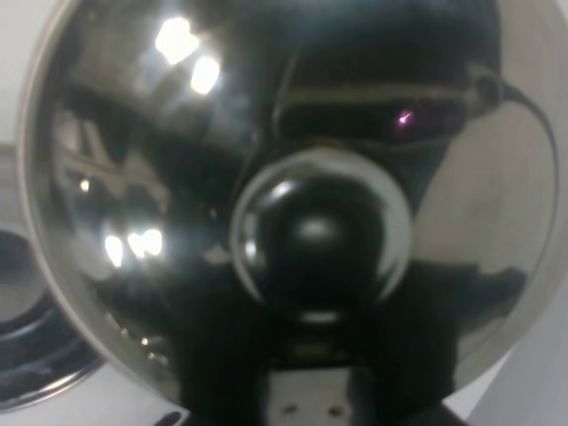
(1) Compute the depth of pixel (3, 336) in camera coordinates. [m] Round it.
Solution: Roughly 0.19 meters.
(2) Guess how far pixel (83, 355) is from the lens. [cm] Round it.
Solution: I'd estimate 20 centimeters.
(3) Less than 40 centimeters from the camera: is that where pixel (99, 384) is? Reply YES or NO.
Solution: YES
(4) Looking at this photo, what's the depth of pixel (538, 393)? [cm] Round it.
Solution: Maybe 38 centimeters.
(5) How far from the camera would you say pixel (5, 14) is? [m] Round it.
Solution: Depth: 0.14 meters.
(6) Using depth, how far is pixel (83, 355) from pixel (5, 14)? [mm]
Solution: Around 123 millimeters, point to point.
